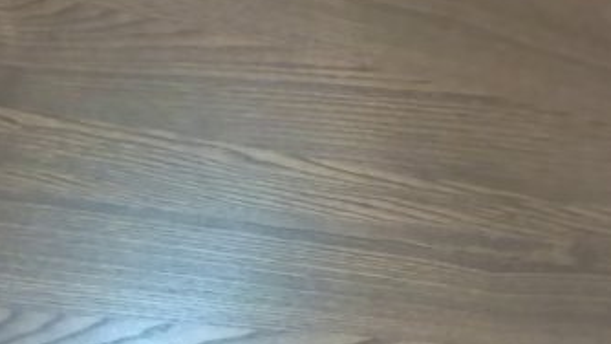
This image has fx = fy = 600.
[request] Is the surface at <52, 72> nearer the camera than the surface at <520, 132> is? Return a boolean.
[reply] true
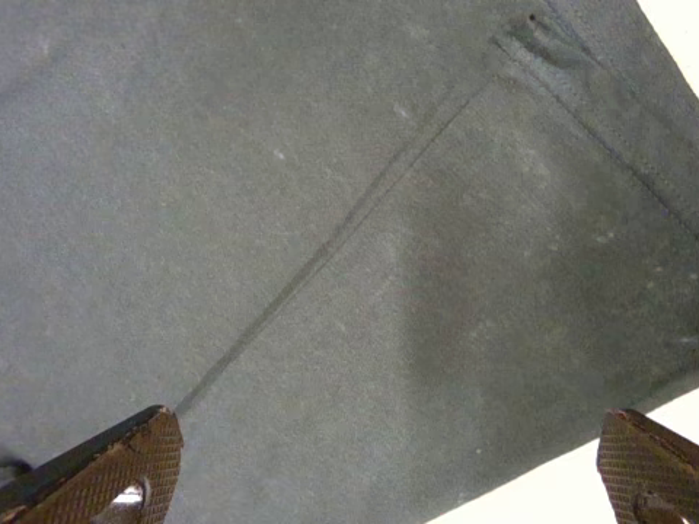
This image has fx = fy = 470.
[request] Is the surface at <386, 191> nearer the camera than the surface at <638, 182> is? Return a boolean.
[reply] false
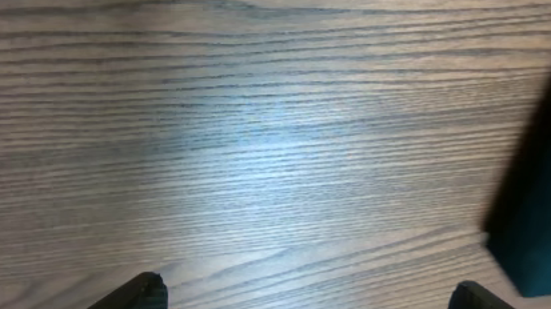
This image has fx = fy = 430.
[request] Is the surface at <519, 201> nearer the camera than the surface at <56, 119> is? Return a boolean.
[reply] false
